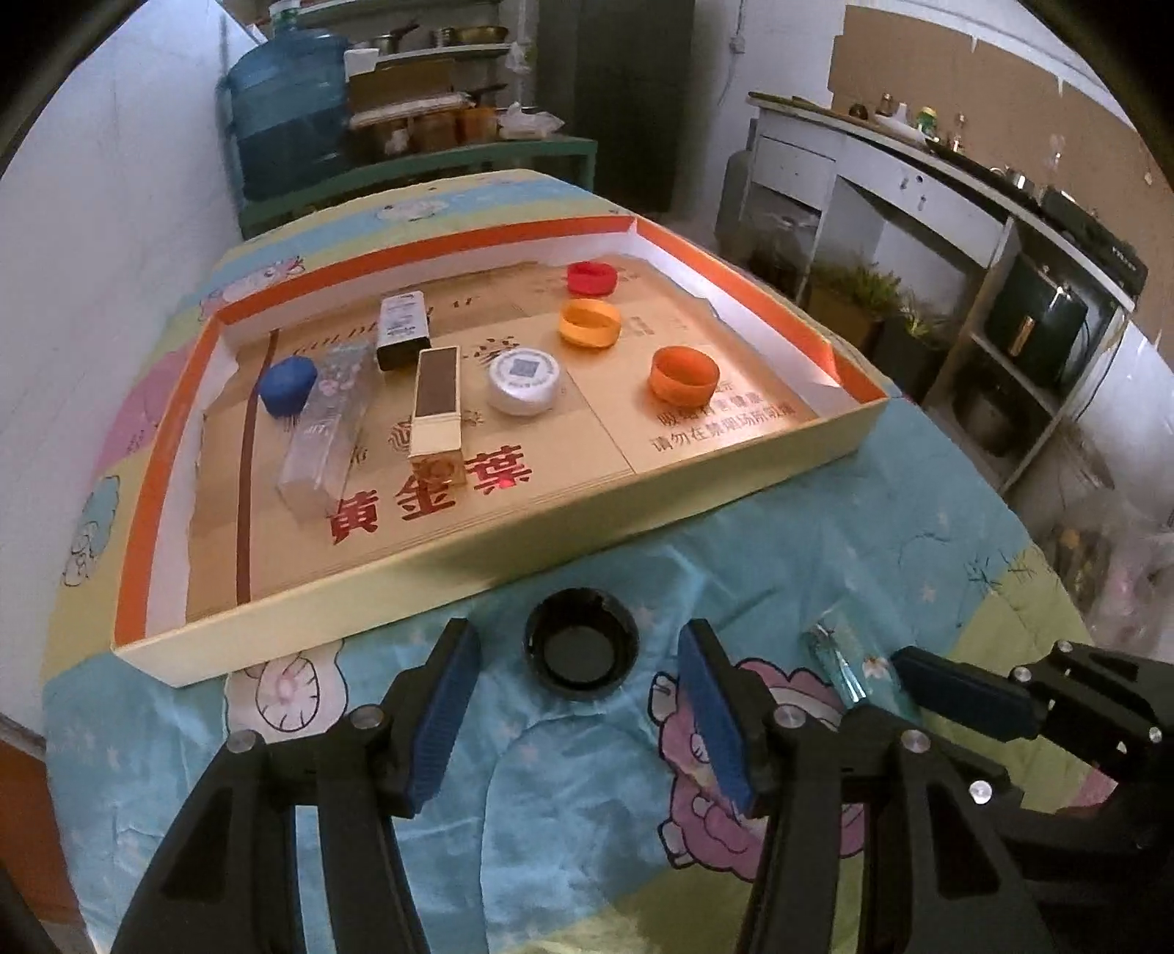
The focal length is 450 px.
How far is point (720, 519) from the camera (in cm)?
14.9
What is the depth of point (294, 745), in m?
0.067
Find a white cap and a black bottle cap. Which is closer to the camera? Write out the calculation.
White cap: at (523, 376), depth ≈ 16.9 cm
Black bottle cap: at (580, 634), depth ≈ 12.3 cm
Depths: 12.3 < 16.9
Closer to the camera: black bottle cap
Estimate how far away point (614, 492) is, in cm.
11.7
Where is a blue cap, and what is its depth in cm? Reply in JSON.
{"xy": [283, 389], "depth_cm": 15.9}
